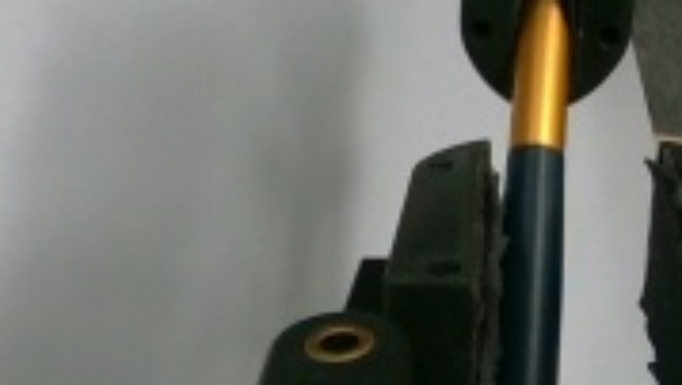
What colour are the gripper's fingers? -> The gripper's fingers are black.
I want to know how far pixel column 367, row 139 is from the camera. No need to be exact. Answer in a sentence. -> The picture puts pixel column 367, row 139 at a depth of 10 inches.
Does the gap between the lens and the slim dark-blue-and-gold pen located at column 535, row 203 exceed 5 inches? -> no
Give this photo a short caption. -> A slim dark-blue-and-gold pen lies between a gripper's jaws over a pale surface.
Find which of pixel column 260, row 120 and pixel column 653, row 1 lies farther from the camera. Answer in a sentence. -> Of pixel column 260, row 120 and pixel column 653, row 1, the camera is farther from pixel column 653, row 1.
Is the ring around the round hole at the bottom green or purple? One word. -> Gold
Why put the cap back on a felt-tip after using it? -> To stop it drying out
